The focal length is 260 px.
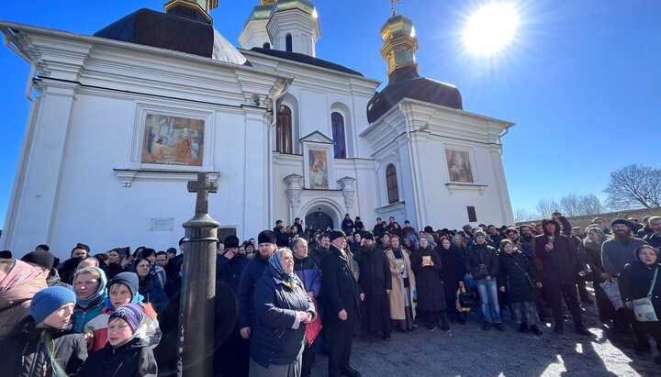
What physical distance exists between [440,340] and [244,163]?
7.35 meters

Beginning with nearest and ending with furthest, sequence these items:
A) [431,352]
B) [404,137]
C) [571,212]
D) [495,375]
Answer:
1. [495,375]
2. [431,352]
3. [404,137]
4. [571,212]

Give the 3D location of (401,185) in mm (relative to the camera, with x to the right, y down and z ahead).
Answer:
(3304, -128, 12305)

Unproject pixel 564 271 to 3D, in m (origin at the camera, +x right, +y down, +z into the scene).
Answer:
(3.95, 1.41, 4.48)

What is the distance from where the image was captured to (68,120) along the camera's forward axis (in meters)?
7.32

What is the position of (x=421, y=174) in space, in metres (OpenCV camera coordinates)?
(3.99, -0.60, 11.59)

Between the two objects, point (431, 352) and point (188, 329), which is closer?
point (188, 329)

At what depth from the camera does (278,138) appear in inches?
518

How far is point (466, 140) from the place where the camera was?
44.4 feet

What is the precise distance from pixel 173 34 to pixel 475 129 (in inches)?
560

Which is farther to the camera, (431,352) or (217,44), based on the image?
(217,44)

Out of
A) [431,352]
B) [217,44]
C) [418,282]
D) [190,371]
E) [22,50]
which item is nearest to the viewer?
[190,371]

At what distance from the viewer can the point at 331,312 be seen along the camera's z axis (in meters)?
3.39

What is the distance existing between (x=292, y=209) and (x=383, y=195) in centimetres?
470

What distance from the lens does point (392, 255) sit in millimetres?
4945

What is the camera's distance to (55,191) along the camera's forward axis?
22.3 feet

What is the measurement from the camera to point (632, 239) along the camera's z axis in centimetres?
407

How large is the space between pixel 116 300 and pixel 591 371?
517 centimetres

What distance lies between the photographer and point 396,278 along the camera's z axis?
4.80m

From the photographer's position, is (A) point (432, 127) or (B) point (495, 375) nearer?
(B) point (495, 375)

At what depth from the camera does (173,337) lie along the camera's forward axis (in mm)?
2387

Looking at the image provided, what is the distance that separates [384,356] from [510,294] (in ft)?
8.88

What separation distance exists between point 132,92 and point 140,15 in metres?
3.27
